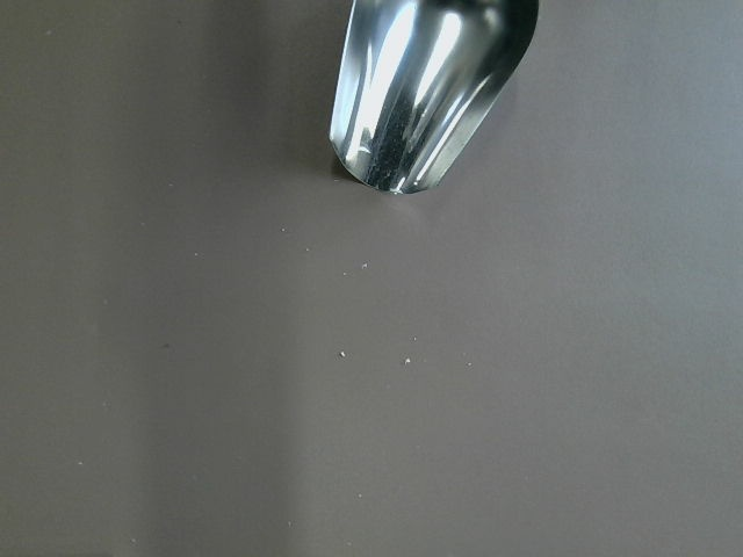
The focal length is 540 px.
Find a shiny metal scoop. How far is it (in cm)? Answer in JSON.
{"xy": [430, 82], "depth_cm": 30.1}
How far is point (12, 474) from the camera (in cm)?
32.4
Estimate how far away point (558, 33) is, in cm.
32.5
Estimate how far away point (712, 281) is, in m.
0.332
